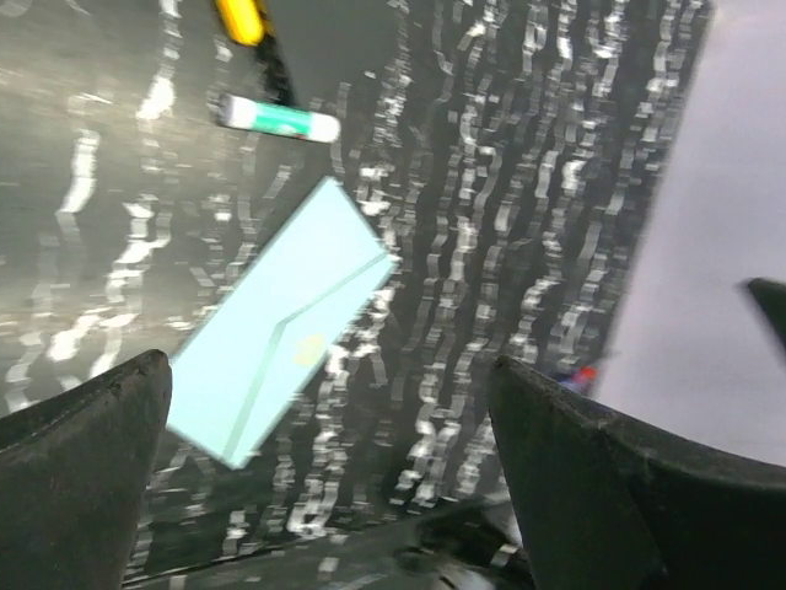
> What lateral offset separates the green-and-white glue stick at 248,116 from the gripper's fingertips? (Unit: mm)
54 mm to the left
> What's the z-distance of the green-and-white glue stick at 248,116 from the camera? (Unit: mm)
345 mm
